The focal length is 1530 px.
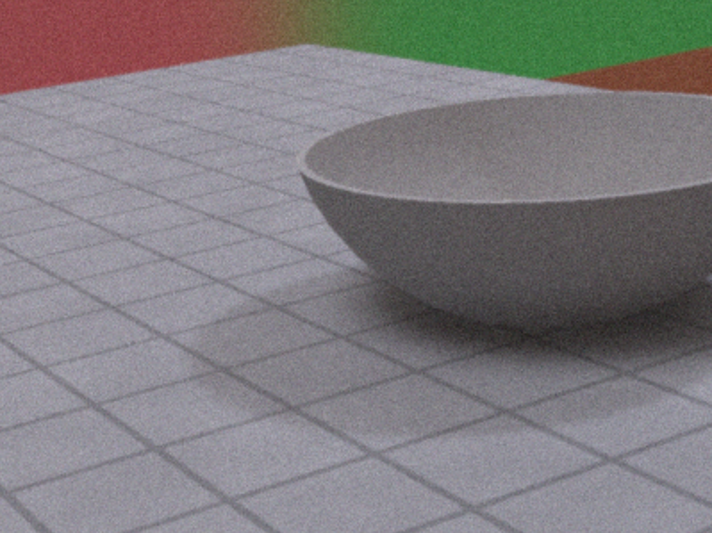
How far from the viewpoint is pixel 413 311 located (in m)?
0.497

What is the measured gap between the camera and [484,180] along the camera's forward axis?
0.558 m

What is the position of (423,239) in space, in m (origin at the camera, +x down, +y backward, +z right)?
(-0.008, -0.436, 0.019)

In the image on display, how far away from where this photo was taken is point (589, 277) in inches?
17.07

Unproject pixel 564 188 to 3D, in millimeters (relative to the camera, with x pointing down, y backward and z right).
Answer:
(-28, -556, 76)

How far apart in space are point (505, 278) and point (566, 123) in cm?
14.2

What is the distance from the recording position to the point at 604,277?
0.434 metres

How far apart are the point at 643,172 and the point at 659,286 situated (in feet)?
0.354

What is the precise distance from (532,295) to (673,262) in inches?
1.61

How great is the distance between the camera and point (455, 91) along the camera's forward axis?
0.876 m

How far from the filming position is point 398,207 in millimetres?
433

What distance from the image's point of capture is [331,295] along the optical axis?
0.521 metres

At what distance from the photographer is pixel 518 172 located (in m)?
0.561

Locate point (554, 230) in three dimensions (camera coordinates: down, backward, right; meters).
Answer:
(-0.010, -0.420, 0.054)

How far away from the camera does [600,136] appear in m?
0.558
